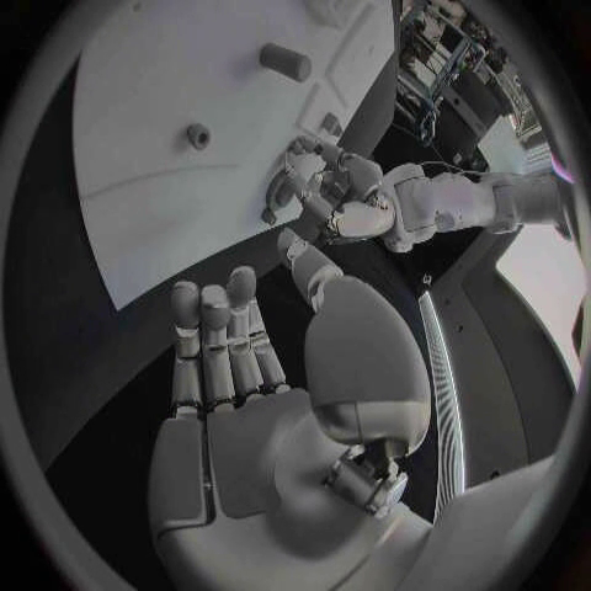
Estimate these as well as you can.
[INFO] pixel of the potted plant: Can't see any potted plant
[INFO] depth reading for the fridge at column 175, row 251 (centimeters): Not visible
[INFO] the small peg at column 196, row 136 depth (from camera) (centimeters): 7.4
